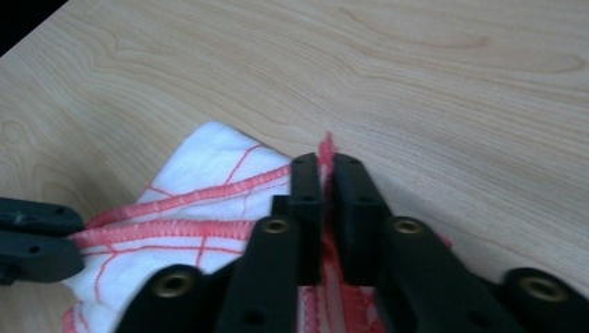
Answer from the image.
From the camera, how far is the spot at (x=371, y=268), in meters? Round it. 0.08 m
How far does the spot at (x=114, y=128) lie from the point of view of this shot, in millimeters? 229 mm
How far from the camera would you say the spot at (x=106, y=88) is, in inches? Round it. 10 in
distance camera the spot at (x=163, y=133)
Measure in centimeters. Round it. 21 cm
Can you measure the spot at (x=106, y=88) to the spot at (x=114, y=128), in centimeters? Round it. 6 cm
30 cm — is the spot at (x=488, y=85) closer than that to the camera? yes
